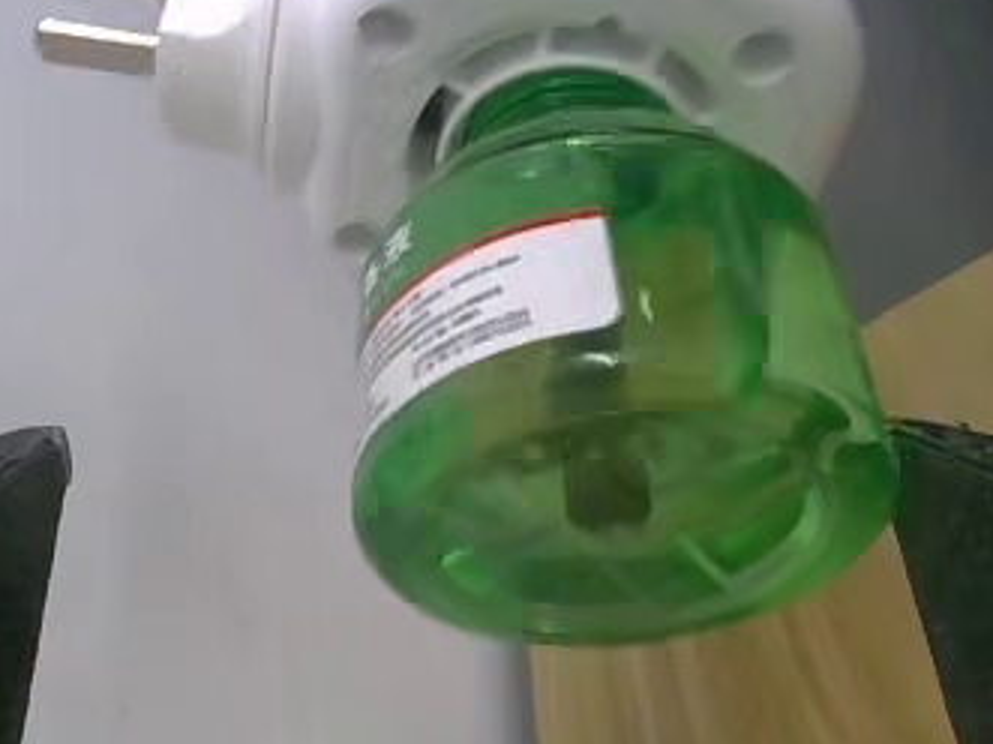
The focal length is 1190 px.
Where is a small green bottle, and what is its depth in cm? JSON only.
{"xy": [628, 445], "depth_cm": 8.9}
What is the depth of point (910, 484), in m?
0.095
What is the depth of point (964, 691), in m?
0.089
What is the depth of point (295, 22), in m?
0.112
